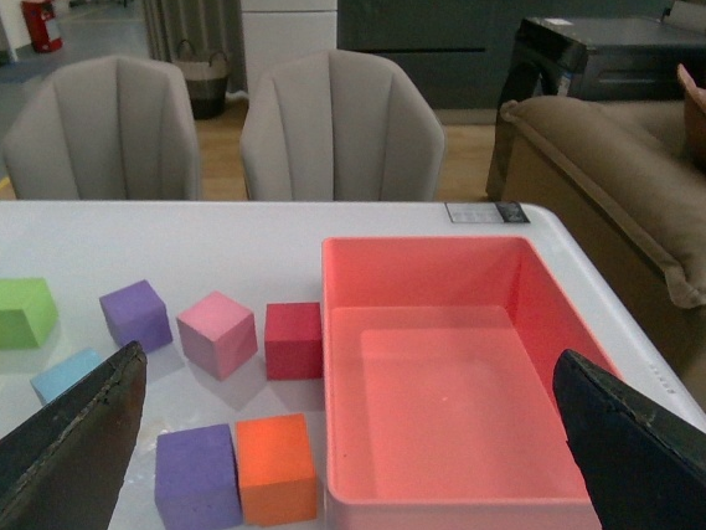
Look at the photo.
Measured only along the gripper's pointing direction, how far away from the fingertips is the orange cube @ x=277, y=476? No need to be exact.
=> approx. 170 mm
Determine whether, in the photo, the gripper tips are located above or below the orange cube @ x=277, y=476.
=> above
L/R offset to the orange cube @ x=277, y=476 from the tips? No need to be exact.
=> left 34 mm
